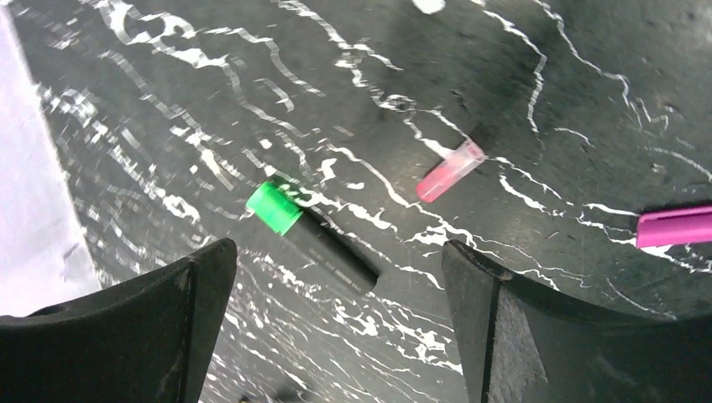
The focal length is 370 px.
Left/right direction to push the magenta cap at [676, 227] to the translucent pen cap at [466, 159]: left.
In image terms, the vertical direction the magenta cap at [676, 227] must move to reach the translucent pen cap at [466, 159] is up.
